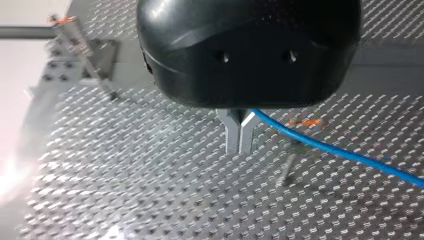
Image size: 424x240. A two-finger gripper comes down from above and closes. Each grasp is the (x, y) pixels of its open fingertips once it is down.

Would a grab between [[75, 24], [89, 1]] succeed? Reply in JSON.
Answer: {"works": false, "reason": "misses"}

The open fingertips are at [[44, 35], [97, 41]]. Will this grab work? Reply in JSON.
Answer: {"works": true}

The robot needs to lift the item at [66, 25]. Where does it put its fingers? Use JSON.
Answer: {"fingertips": [[61, 45], [83, 27]]}

